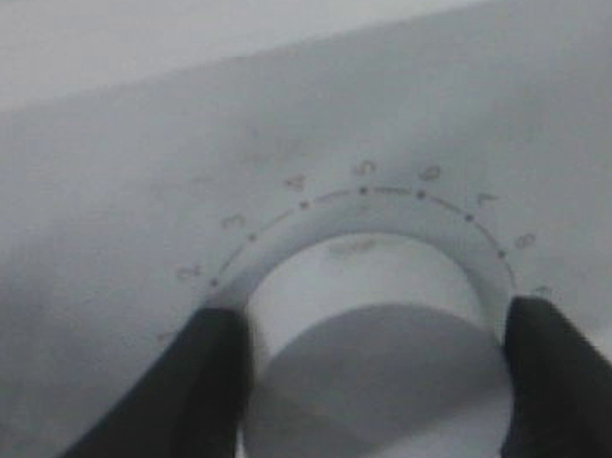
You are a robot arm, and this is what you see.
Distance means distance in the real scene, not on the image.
How far would I have to move to get from the spot at 531,86 to the spot at 35,310 in a straight line?
roughly 0.073 m
Report the depth value at the spot at 276,302.
roughly 0.112 m
I need the depth offset of the spot at 566,314 relative to the spot at 187,434, please.
roughly 0.036 m
Find the depth of the spot at 35,310.
roughly 0.119 m
What's the distance from my viewpoint to the spot at 531,86?
roughly 0.113 m
